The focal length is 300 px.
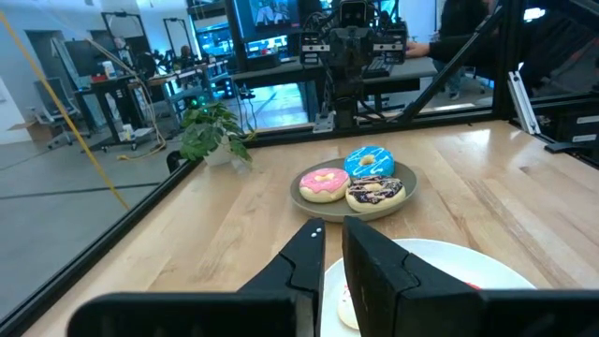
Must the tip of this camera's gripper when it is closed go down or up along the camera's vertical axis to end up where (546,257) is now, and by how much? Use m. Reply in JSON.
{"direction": "down", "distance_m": 0.068}

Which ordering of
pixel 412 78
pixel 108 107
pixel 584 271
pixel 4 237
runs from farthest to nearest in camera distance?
pixel 108 107
pixel 4 237
pixel 412 78
pixel 584 271

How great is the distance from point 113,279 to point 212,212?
0.164 metres

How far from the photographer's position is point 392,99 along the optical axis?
1.080 m

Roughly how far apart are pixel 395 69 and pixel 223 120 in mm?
746

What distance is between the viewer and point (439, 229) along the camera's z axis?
1.200ft

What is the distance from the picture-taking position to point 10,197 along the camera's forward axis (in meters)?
2.926

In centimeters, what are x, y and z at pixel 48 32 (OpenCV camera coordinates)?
(-304.0, -166.4, 359.3)

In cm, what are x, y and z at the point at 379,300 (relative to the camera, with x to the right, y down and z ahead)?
(1.8, 3.0, 6.9)

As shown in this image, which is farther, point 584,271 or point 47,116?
point 47,116

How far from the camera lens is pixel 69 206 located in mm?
2522

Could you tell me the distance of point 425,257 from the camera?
314 millimetres

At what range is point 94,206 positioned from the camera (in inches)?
96.32

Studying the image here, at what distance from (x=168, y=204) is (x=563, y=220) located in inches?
23.13

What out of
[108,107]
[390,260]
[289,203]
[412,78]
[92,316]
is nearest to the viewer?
[92,316]

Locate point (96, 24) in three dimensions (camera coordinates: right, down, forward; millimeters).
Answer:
(-2626, -1875, 3837)

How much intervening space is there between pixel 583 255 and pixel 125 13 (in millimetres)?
4749

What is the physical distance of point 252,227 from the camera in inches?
17.36

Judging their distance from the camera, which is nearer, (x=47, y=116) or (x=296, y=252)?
(x=296, y=252)

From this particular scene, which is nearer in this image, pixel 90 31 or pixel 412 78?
pixel 412 78

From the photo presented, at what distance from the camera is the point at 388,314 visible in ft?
0.209

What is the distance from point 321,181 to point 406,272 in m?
0.409

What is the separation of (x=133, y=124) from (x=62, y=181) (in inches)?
41.39

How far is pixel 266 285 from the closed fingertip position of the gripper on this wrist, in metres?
0.053

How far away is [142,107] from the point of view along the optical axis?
3.815 meters

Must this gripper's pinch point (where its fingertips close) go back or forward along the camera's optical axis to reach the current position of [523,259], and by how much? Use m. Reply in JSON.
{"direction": "forward", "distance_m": 0.193}

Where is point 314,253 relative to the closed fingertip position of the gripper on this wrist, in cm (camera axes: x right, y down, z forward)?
(-0.7, 0.1, -3.5)
